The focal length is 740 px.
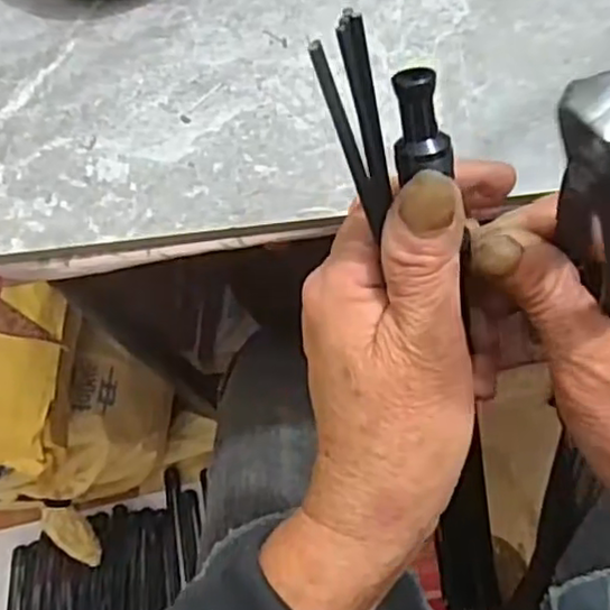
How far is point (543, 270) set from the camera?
0.769ft

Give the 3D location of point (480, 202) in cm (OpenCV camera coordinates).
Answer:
(6.2, -3.6, 25.7)

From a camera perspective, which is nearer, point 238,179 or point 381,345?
point 381,345

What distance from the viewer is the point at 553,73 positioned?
0.379m

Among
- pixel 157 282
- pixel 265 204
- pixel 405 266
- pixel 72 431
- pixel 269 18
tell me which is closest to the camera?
pixel 405 266

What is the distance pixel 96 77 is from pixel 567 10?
0.262 m

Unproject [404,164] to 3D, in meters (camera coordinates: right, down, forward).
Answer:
(0.031, -0.044, 0.226)

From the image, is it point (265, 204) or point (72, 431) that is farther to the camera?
point (72, 431)

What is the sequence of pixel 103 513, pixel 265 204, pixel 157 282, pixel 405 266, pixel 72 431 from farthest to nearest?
1. pixel 103 513
2. pixel 72 431
3. pixel 157 282
4. pixel 265 204
5. pixel 405 266

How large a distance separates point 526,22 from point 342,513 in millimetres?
292

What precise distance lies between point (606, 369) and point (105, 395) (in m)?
0.825

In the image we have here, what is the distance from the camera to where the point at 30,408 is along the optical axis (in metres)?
0.826

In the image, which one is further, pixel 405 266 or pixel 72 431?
pixel 72 431

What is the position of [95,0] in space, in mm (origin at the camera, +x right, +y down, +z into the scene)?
(-119, -175, 426)

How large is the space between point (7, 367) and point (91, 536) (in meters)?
0.302

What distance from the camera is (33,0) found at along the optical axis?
16.91 inches

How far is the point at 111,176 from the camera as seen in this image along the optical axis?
38.3 cm

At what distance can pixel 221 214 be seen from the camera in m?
0.369

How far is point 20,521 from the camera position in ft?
3.659

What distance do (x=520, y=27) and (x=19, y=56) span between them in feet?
0.910

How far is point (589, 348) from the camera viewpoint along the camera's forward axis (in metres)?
0.225

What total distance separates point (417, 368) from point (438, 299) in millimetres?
22

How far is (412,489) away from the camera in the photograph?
22.8 cm
